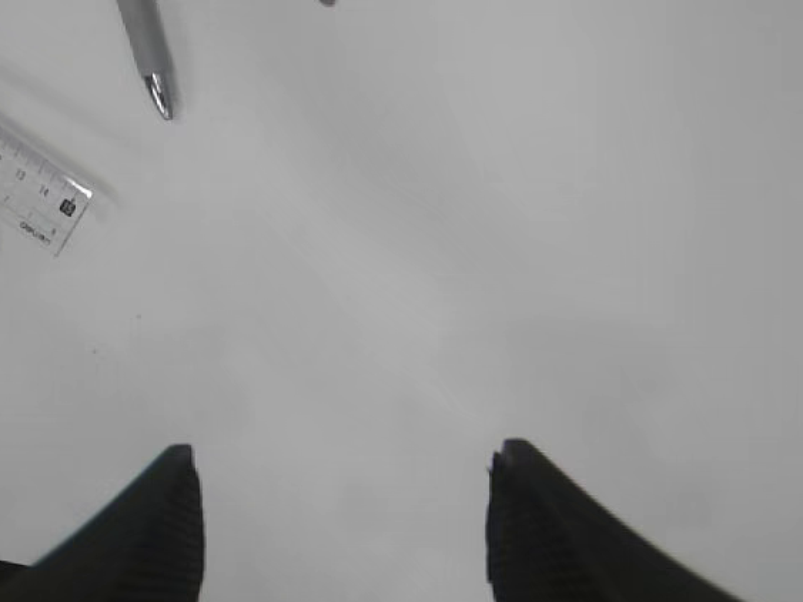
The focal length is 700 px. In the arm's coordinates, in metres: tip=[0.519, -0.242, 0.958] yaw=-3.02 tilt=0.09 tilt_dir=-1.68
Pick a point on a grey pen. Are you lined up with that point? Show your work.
Grey pen: pixel (136, 24)
Spot straight below the gripper: (325, 242)
Gap right in the picture ≈ -0.066 m
Gap up in the picture ≈ 0.078 m
Picture right, in the arm's axes = (cos(yaw), sin(yaw)) = (cos(-3.02), sin(-3.02)) = (-0.993, -0.121)
Picture up, in the arm's axes = (-sin(yaw), cos(yaw)) = (0.121, -0.993)
Move = gap right × picture right + gap up × picture up = -0.066 × (-0.993, -0.121) + 0.078 × (0.121, -0.993) = (0.075, -0.069) m
Goal = tip + move = (0.519, -0.242) + (0.075, -0.069) = (0.594, -0.311) m
Distance to move = √(0.075² + (-0.069)²) = 0.102 m
Lined up (within 0.02 m)? 0.102 ≥ 0.02, so no
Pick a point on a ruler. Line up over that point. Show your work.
Ruler: pixel (12, 179)
Spot straight below the gripper: (325, 242)
Gap right in the picture ≈ -0.112 m
Gap up in the picture ≈ 0.026 m
Picture right, in the arm's axes = (cos(yaw), sin(yaw)) = (cos(-3.02), sin(-3.02)) = (-0.993, -0.121)
Picture up, in the arm's axes = (-sin(yaw), cos(yaw)) = (0.121, -0.993)
Move = gap right × picture right + gap up × picture up = -0.112 × (-0.993, -0.121) + 0.026 × (0.121, -0.993) = (0.114, -0.012) m
Goal = tip + move = (0.519, -0.242) + (0.114, -0.012) = (0.633, -0.254) m
Distance to move = √(0.114² + (-0.012)²) = 0.115 m
Lined up already (within 0.02 m)? 0.115 ≥ 0.02, so no
